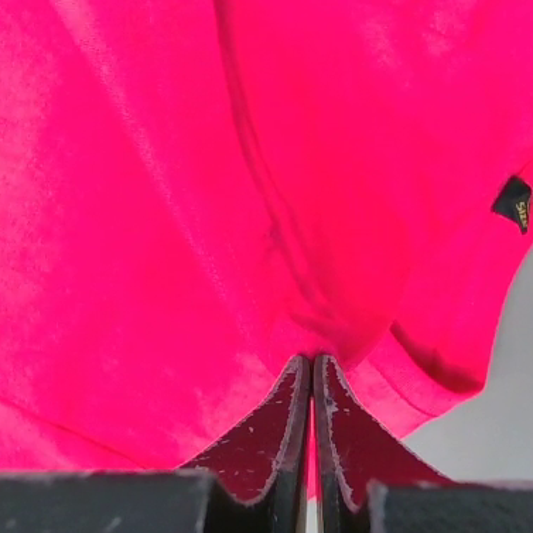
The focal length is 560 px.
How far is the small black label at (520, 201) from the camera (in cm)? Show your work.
Real size ≈ 1.5 cm
Edges: (508, 218), (530, 189)
Size in the image = √((530 - 508)² + (218 - 189)²) = 36 px
Depth = focal length · real size / size in the image = 560 · 1.5 / 36 = 23.3 cm
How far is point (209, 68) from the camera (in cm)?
20.0
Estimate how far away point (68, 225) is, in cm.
22.2
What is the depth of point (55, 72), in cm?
20.5
